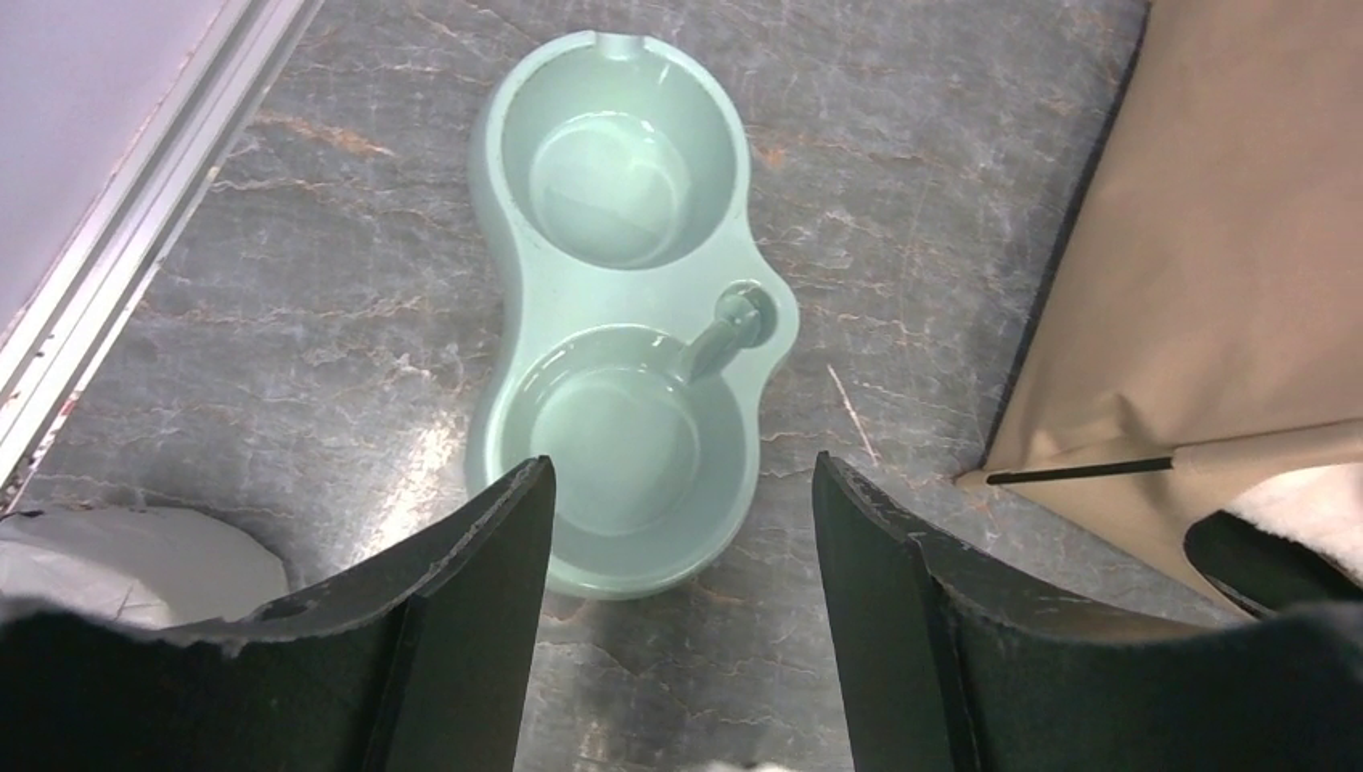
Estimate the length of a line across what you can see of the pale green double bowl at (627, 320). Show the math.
Real span ≈ 15.1 cm
Edges: (506, 313), (800, 318)
Apparent span = √((800 − 506)² + (318 − 313)²) = 294 px
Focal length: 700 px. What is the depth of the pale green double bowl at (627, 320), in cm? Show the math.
Distance from the camera = focal length × real span ÷ apparent span = 700 × 15.1 ÷ 294 = 36.0 cm
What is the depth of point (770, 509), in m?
0.411
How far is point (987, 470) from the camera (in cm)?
43.1
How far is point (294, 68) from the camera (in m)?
0.369
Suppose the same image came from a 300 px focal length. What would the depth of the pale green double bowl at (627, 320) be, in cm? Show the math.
Distance from the camera = focal length × real span ÷ apparent span = 300 × 15.1 ÷ 294 = 15.4 cm
